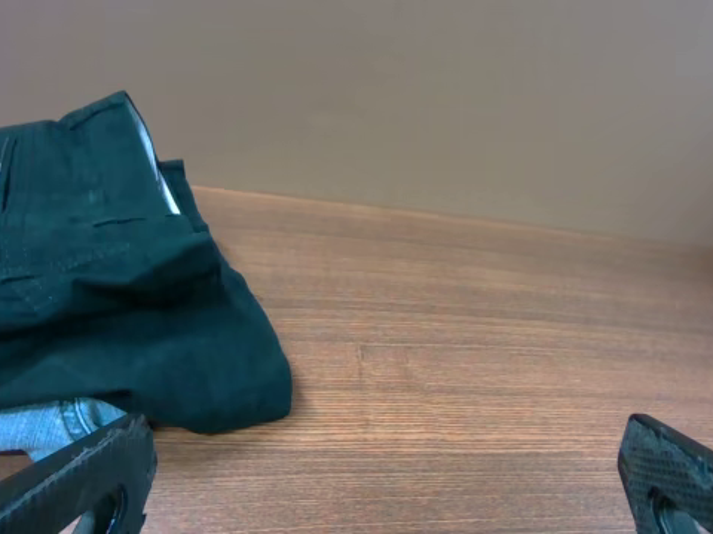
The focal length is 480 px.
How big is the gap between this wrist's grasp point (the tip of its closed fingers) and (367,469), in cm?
21.1

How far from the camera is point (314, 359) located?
36.3 centimetres

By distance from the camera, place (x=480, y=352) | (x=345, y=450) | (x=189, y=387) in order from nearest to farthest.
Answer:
1. (x=189, y=387)
2. (x=345, y=450)
3. (x=480, y=352)

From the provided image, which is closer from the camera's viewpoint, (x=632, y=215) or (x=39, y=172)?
(x=39, y=172)

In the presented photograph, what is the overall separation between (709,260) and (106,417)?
75.9cm

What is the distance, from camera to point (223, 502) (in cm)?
25.8

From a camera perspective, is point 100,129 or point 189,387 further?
point 100,129

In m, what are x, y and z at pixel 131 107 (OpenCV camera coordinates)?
(-0.188, -0.134, 0.416)

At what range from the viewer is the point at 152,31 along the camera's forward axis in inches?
20.03

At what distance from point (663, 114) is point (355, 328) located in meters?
0.501

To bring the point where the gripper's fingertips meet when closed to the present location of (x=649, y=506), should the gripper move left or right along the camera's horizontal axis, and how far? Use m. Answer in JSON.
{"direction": "right", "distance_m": 0.046}

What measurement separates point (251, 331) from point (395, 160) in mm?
353

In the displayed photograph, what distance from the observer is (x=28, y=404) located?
0.241 meters

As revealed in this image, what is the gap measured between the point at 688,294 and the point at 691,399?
0.221 meters

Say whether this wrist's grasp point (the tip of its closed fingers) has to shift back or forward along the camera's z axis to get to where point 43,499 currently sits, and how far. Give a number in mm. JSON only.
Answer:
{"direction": "back", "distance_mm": 26}

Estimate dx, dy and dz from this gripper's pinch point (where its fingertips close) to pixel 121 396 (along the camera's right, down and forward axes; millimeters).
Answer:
(-126, 33, 160)

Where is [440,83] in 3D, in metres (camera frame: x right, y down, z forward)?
(0.098, -0.213, 0.552)

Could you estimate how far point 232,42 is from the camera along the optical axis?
517 mm

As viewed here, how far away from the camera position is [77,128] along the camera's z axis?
40.5 cm

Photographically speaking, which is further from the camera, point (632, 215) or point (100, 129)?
point (632, 215)

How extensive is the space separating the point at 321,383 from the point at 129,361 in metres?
0.128

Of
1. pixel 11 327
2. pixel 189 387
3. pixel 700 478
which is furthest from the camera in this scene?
pixel 189 387

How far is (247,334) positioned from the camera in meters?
0.312

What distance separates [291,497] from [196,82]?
1.471 ft

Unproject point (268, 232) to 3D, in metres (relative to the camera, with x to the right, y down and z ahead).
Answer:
(-0.093, -0.037, 0.523)

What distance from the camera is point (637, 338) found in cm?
45.2

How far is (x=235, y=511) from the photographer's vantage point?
0.255 meters
